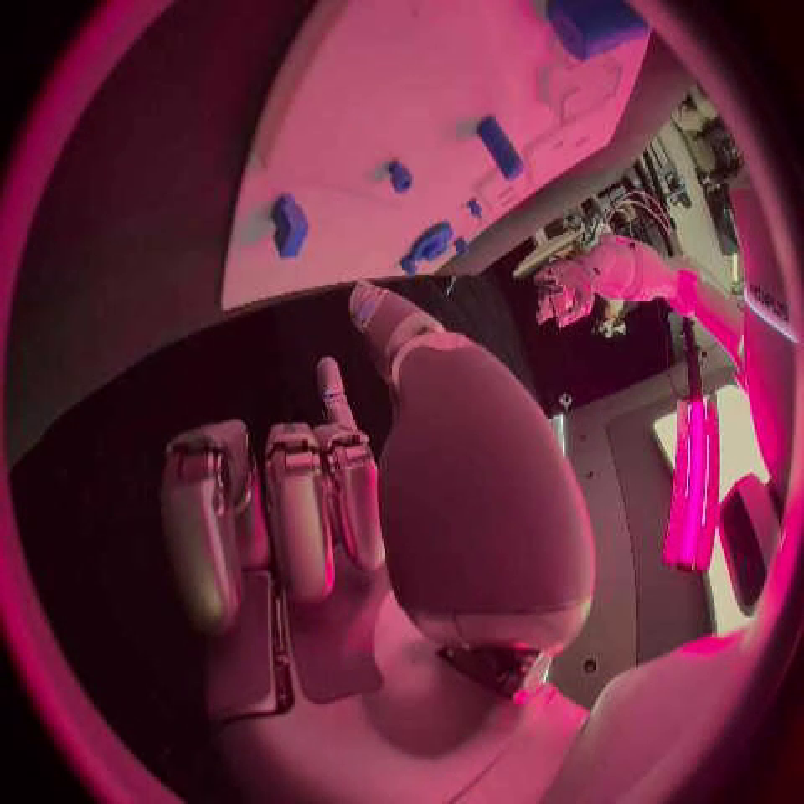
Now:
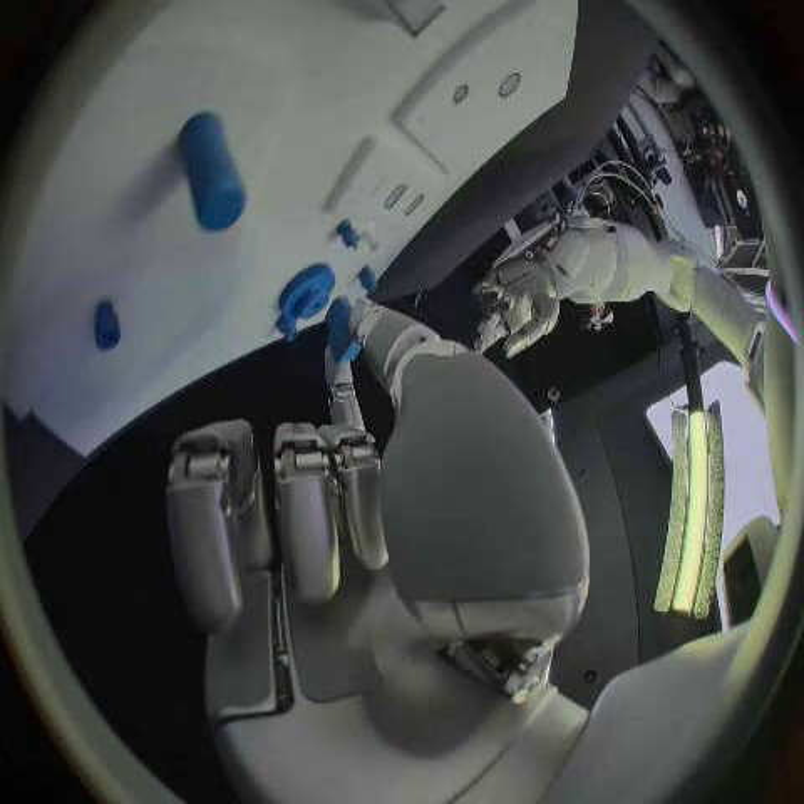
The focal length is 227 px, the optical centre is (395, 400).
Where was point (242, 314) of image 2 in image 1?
[396, 238]
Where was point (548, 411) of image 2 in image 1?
[558, 416]
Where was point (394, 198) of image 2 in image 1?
[504, 193]
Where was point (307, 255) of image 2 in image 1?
[447, 213]
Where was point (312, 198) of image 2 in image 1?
[474, 177]
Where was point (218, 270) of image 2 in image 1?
[418, 195]
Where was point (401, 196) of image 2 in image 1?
[506, 193]
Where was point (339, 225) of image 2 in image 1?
[469, 200]
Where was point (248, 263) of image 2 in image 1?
[427, 201]
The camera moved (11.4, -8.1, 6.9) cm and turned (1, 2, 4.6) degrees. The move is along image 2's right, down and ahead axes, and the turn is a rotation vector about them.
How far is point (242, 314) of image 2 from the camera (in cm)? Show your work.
Match in image 1: (396, 238)
Lens distortion: too large to triangulate
Depth by eye ≈ 16.5 cm
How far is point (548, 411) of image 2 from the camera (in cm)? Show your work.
Match in image 1: (558, 416)
Lens distortion: too large to triangulate
Depth by eye ≈ 234.3 cm
